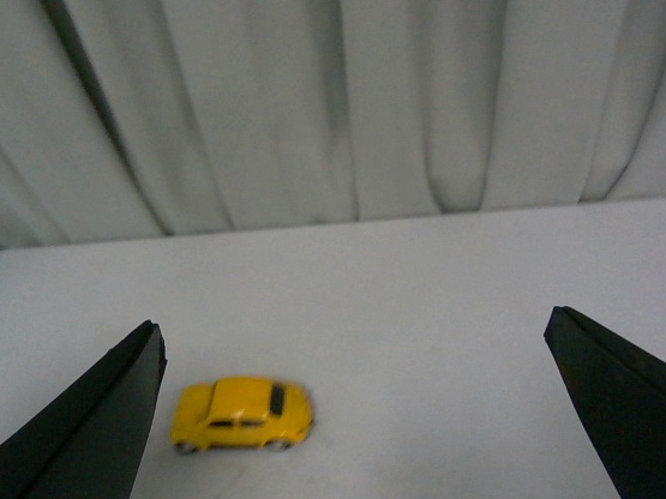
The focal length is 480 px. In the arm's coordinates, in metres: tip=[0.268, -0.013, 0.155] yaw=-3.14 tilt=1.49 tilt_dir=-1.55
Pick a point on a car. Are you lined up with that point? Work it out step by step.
Car: at (238, 412)
Going straight down, the gripper lands: below the picture
Offset right in the picture ≈ -0.088 m
Offset up in the picture ≈ 0.119 m
Picture right, in the arm's axes = (cos(yaw), sin(yaw)) = (cos(-3.14), sin(-3.14)) = (-1.000, -0.002)
Picture up, in the arm's axes = (-sin(yaw), cos(yaw)) = (0.002, -1.000)
Move = offset right · picture right + offset up · picture up = -0.088 · (-1.000, -0.002) + 0.119 · (0.002, -1.000) = (0.088, -0.119) m
New position = tip + move = (0.268, -0.013) + (0.088, -0.119) = (0.356, -0.132) m
Distance to move = √(0.088² + (-0.119)²) = 0.148 m
Lined up (within 0.02 m)? 0.148 ≥ 0.02, so no
